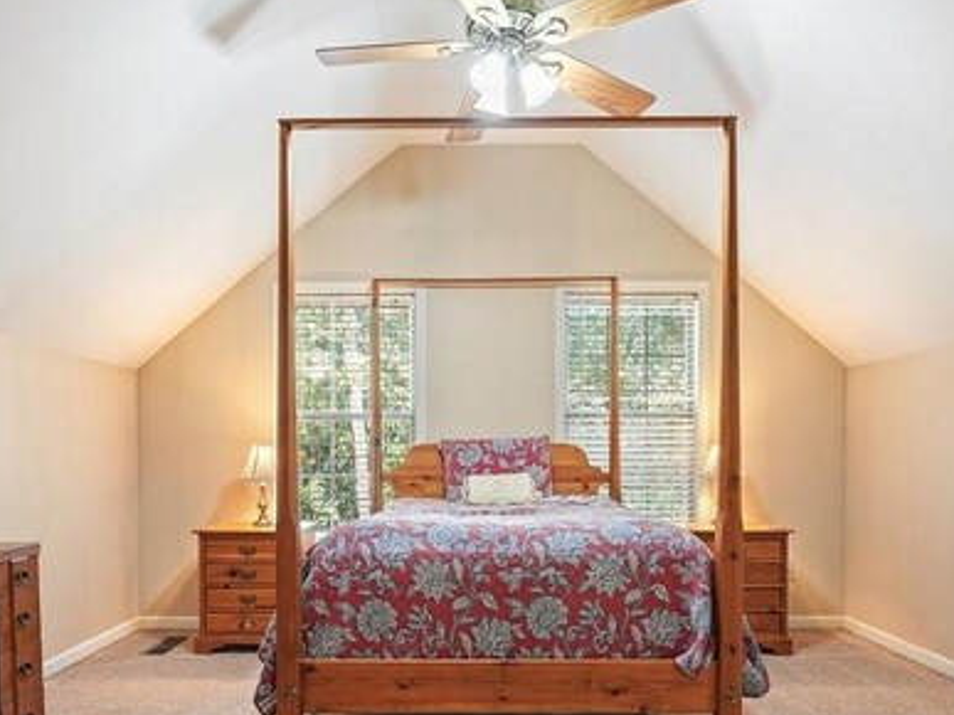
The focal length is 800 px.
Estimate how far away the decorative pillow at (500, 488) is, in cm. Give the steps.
Edges: (463, 492), (537, 490)
True span: about 40.8 cm
Span in the image = sqrt((537 - 463)^2 + (492 - 490)^2) = 74 px
Depth = focal length * true span / span in the image = 800 * 40.8 / 74 = 441.1 cm
